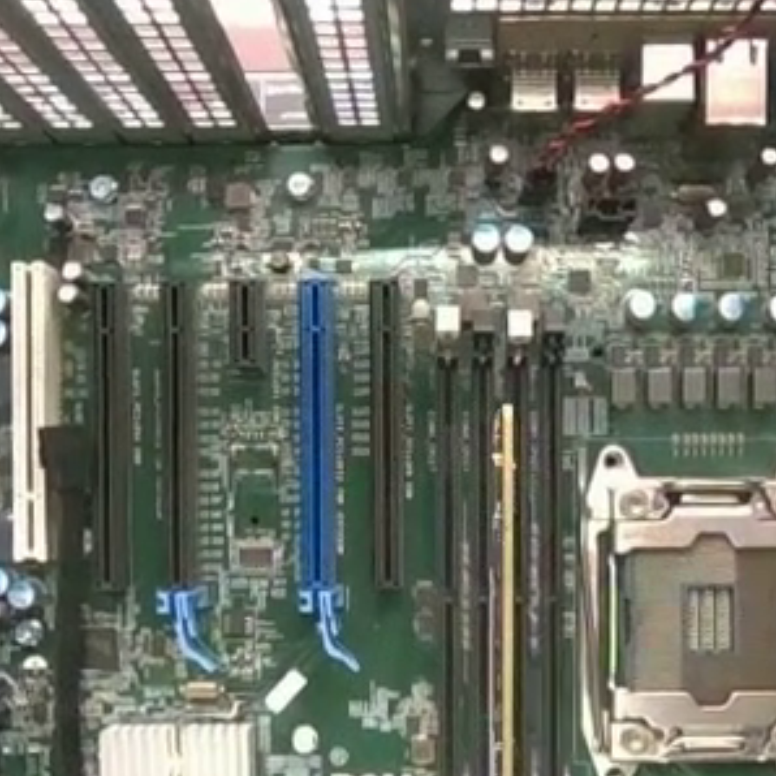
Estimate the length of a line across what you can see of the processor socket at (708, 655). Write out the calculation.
True span ~ 8.4 cm
Opposite edges: (708, 480), (708, 761)
Apparent span = 761 - 480 = 281 px
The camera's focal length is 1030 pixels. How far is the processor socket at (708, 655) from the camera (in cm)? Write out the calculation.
Depth = focal length * true span / apparent span = 1030 * 8.4 / 281 = 30.8 cm
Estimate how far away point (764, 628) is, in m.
0.306
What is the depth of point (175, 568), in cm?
30.1
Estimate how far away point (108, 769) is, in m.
0.300
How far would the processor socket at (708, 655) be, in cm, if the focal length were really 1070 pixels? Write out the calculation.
Depth = focal length * true span / apparent span = 1070 * 8.4 / 281 = 32.0 cm
